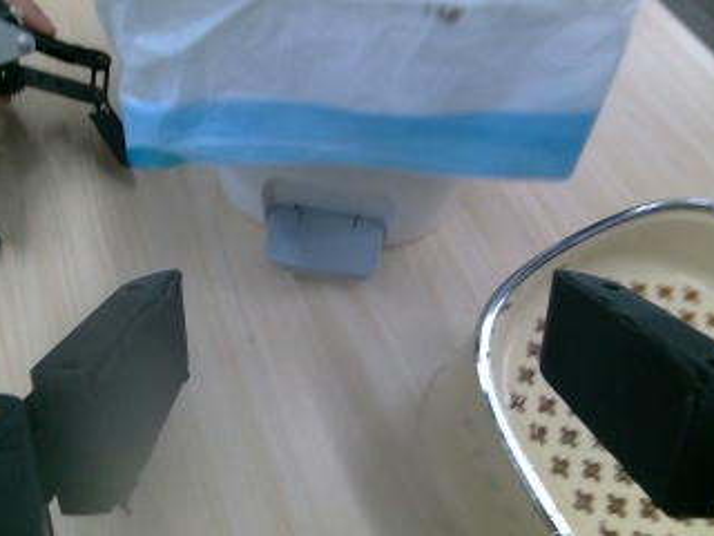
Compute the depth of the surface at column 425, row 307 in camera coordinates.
That's 307 mm.
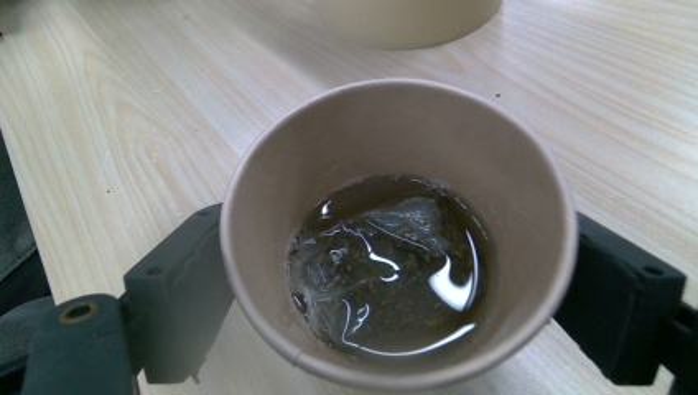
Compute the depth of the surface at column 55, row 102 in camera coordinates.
That's 250 mm.
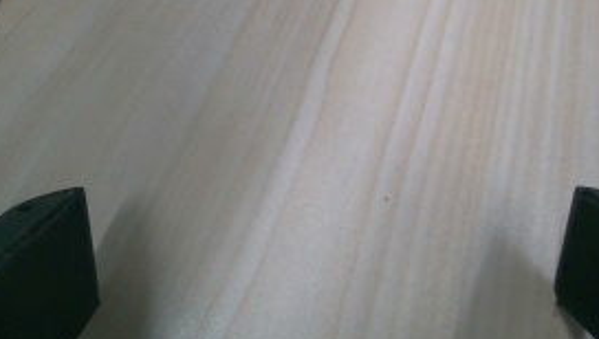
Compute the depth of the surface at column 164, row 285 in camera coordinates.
That's 94 mm.
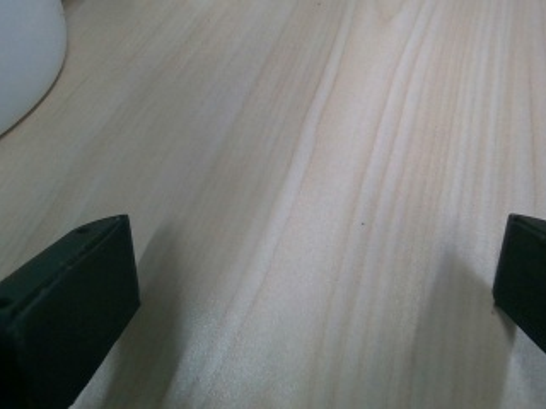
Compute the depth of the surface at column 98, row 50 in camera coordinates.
That's 137 mm.
